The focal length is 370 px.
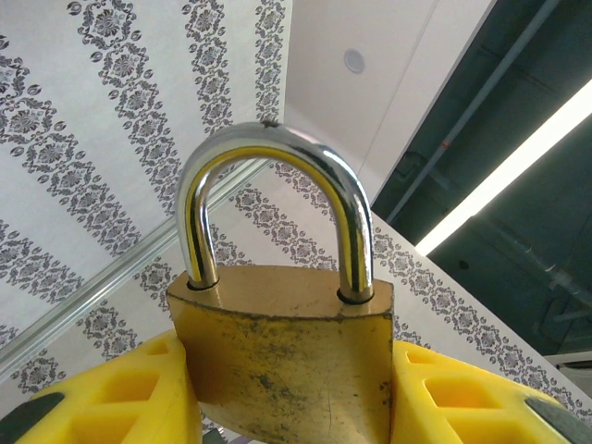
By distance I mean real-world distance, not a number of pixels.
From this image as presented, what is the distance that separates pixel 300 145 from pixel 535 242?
2.814 metres

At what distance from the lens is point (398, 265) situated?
2.699 feet

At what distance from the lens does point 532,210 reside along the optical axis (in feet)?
7.569

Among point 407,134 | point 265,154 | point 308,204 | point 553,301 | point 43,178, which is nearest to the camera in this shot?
point 265,154

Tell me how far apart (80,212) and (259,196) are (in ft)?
1.288

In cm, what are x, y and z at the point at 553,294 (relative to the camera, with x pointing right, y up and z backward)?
(202.6, -53.4, -276.3)

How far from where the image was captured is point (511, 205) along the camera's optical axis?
2391 millimetres

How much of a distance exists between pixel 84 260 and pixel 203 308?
693mm

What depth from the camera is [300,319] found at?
70 millimetres

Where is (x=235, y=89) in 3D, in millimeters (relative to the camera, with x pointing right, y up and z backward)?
(-100, 248, -664)

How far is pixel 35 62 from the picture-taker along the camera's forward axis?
0.378 metres

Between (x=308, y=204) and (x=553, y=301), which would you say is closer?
(x=308, y=204)

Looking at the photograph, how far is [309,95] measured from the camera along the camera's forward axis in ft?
7.983

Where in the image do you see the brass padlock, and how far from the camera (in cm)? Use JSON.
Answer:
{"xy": [288, 356], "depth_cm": 7.3}

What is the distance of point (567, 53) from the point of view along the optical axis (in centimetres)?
181.9

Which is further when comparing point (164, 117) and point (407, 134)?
point (407, 134)

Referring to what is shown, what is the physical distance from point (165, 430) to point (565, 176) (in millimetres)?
2538

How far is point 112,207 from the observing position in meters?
0.626
